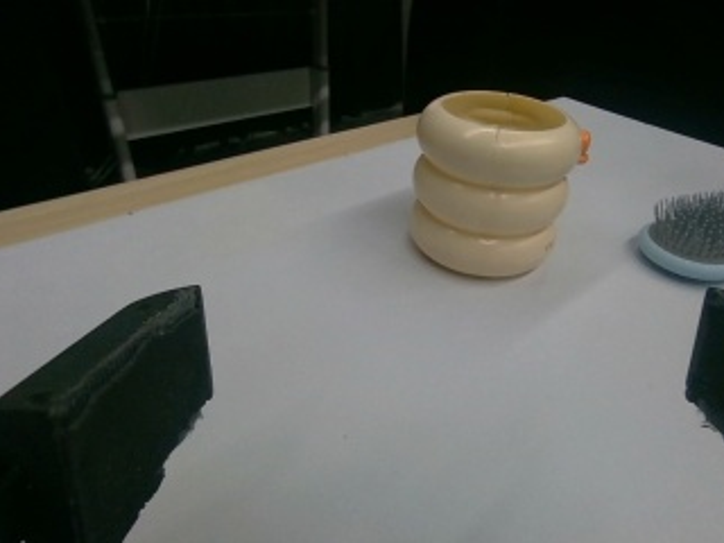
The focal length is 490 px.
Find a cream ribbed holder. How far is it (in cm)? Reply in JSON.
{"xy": [503, 143], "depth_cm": 27.4}
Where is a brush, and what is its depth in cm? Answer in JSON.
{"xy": [716, 238], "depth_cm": 34.8}
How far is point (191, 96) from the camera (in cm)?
156.3
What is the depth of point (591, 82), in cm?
120.4
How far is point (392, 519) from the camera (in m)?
0.189
